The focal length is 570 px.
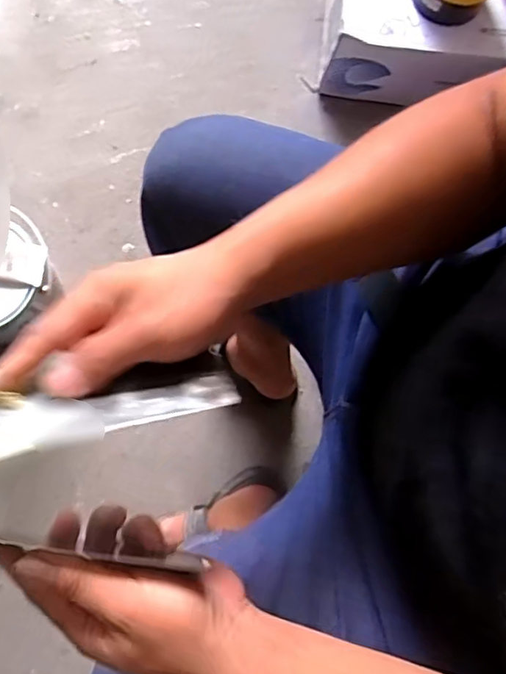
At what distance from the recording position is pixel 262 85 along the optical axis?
987mm

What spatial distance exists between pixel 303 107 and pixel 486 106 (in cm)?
72.7

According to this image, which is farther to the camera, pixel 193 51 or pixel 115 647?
pixel 193 51

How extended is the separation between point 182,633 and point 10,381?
15.3cm

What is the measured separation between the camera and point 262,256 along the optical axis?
12.32 inches

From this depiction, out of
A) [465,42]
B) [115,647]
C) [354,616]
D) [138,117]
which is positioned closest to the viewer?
[115,647]

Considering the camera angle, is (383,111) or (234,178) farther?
(383,111)

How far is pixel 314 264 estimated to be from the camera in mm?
342

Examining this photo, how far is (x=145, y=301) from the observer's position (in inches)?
11.19

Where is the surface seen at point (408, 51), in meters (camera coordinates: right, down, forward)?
(0.233, -0.434, 0.849)

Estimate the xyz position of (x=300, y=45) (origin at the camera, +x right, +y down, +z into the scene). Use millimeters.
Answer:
(90, -557, 1048)

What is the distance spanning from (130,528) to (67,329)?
14.1 centimetres

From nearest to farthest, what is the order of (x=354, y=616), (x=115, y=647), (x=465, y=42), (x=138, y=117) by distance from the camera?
(x=115, y=647), (x=354, y=616), (x=465, y=42), (x=138, y=117)

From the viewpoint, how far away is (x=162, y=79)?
0.953 metres

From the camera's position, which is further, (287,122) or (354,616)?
(287,122)

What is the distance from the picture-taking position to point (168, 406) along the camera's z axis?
283mm

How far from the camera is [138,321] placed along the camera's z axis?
28.3 cm

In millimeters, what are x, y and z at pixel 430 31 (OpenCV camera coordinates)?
(267, -465, 852)

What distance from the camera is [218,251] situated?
0.307 metres

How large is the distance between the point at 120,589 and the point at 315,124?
91.0 cm

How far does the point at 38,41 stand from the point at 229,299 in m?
0.886

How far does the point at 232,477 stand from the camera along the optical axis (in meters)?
0.880

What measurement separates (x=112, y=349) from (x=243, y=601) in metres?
0.168
